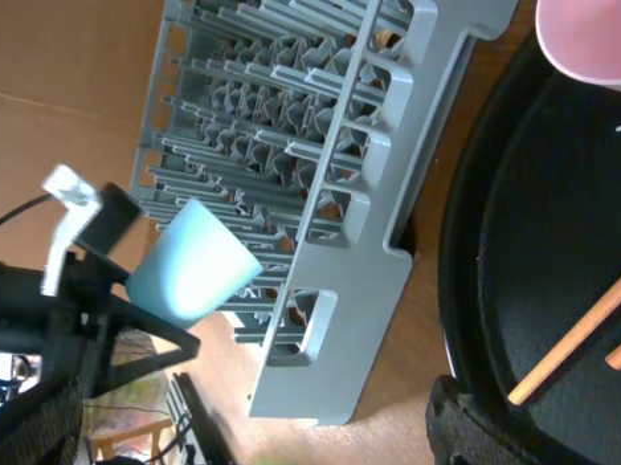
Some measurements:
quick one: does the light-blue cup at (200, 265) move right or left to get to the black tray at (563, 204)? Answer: right
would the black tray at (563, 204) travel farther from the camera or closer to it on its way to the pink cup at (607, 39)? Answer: closer
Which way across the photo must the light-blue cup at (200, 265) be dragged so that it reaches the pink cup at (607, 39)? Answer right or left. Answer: right
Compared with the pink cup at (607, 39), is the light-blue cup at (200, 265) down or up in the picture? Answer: down
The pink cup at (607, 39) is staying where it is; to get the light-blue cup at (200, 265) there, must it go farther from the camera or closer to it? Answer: closer
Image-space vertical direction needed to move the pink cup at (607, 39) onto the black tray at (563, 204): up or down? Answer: down
